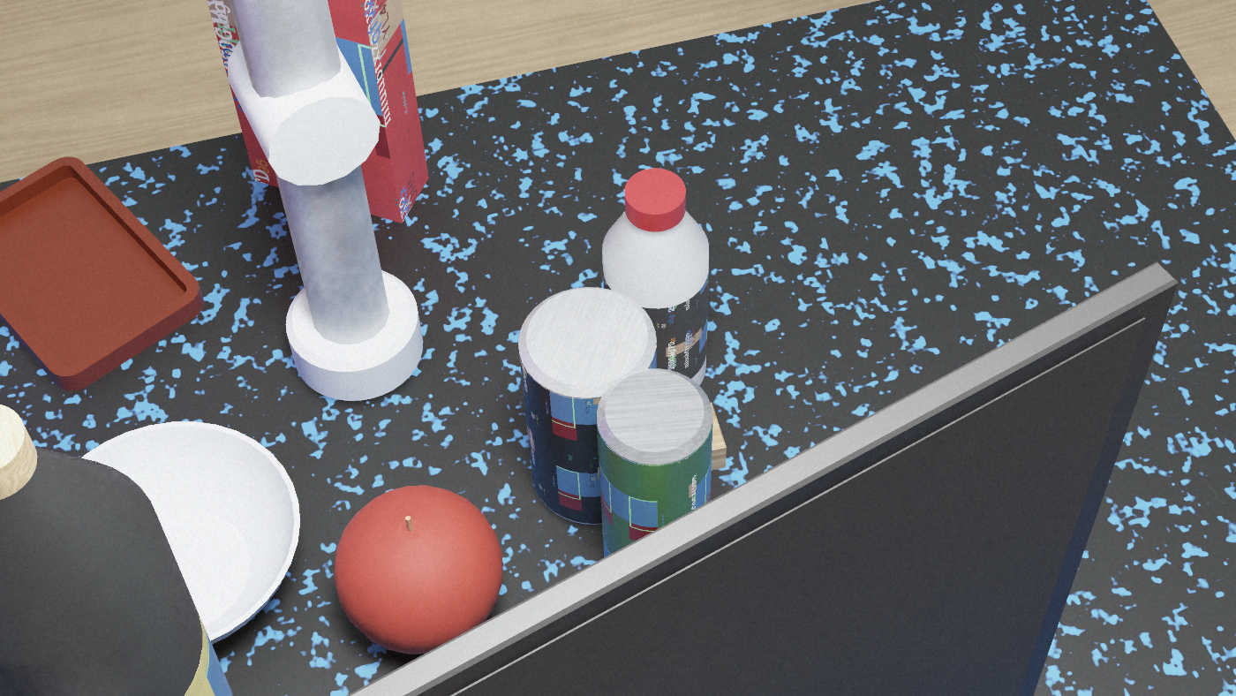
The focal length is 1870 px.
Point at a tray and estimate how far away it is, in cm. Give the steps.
Pixel: (85, 276)
Endpoints: (9, 331), (138, 219)
Size in pixels = √((138 - 9)² + (331 - 219)²) = 171 px
True size ≈ 9.8 cm
Depth = focal length · true size / size in pixels = 1870 · 9.8 / 171 = 107.2 cm
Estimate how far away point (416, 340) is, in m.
1.015
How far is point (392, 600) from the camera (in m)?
0.874
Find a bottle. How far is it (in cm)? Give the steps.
Pixel: (662, 268)
Endpoints: (603, 276), (708, 276)
Size in pixels = 708 - 603 = 105 px
True size ≈ 5.3 cm
Depth = focal length · true size / size in pixels = 1870 · 5.3 / 105 = 94.4 cm
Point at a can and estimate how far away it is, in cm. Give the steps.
Pixel: (651, 453)
Endpoints: (598, 464), (710, 458)
Size in pixels = √((710 - 598)² + (464 - 458)²) = 112 px
True size ≈ 5.2 cm
Depth = focal length · true size / size in pixels = 1870 · 5.2 / 112 = 86.8 cm
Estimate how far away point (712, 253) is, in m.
1.075
